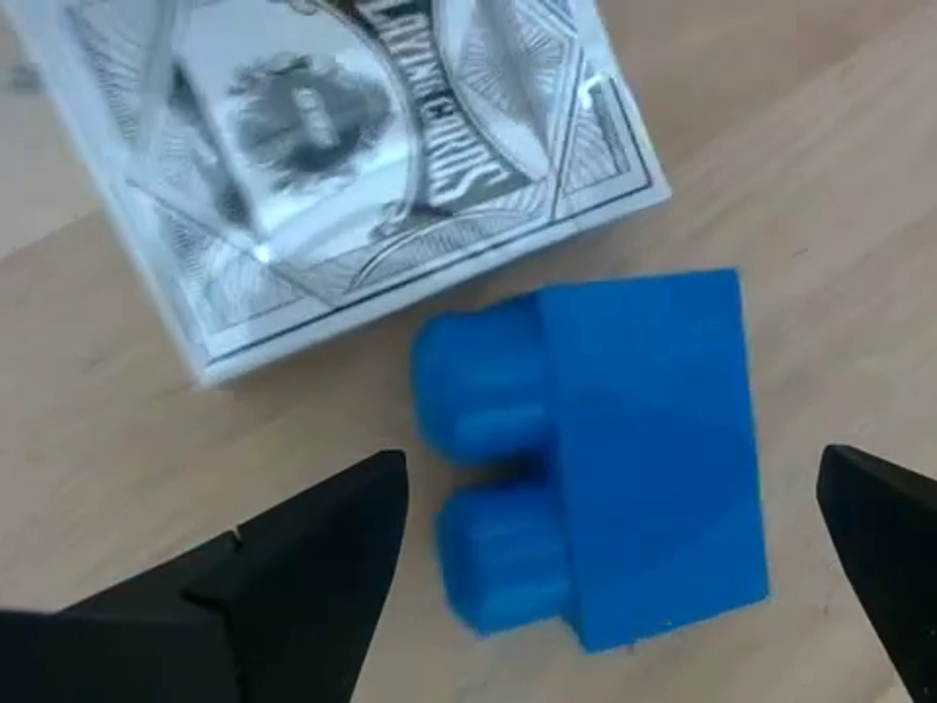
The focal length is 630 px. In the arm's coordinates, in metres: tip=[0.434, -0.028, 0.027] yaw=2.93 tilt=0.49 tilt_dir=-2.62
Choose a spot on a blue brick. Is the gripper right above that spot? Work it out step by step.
Blue brick: pixel (594, 459)
Where the gripper would land: (610, 468)
Offset right in the picture ≈ -0.003 m
Offset up in the picture ≈ 0.001 m
Picture right, in the arm's axes = (cos(yaw), sin(yaw)) = (cos(2.93), sin(2.93)) = (-0.978, 0.210)
Picture up, in the arm's axes = (-sin(yaw), cos(yaw)) = (-0.210, -0.978)
Move = offset right · picture right + offset up · picture up = -0.003 · (-0.978, 0.210) + 0.001 · (-0.210, -0.978) = (0.003, -0.002) m
New position = tip + move = (0.434, -0.028) + (0.003, -0.002) = (0.437, -0.030) m
Length of the move = √(0.003² + (-0.002)²) = 0.004 m
Lined up (within 0.02 m)? 0.004 < 0.02, so yes
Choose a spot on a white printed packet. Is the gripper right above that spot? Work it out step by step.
White printed packet: pixel (344, 145)
Where the gripper would land: (610, 468)
Offset right in the picture ≈ -0.042 m
Offset up in the picture ≈ 0.054 m
Picture right, in the arm's axes = (cos(yaw), sin(yaw)) = (cos(2.93), sin(2.93)) = (-0.978, 0.210)
Picture up, in the arm's axes = (-sin(yaw), cos(yaw)) = (-0.210, -0.978)
Move = offset right · picture right + offset up · picture up = -0.042 · (-0.978, 0.210) + 0.054 · (-0.210, -0.978) = (0.030, -0.062) m
New position = tip + move = (0.434, -0.028) + (0.030, -0.062) = (0.464, -0.090) m
Length of the move = √(0.030² + (-0.062)²) = 0.069 m
Lined up (within 0.02 m)? 0.069 ≥ 0.02, so no
